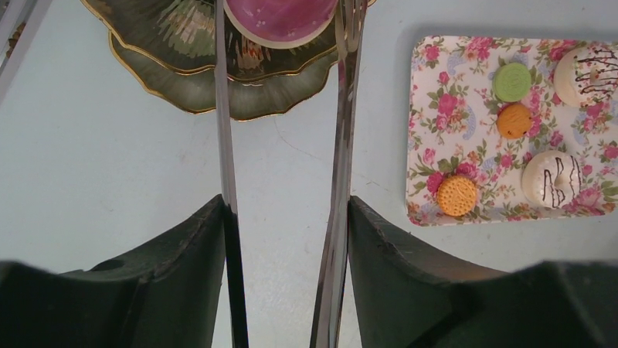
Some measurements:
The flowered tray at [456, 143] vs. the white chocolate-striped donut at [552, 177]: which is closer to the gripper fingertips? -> flowered tray
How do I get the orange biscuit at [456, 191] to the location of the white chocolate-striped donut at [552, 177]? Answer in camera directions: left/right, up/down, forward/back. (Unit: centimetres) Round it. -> 11 to the right, 2 up and 1 back
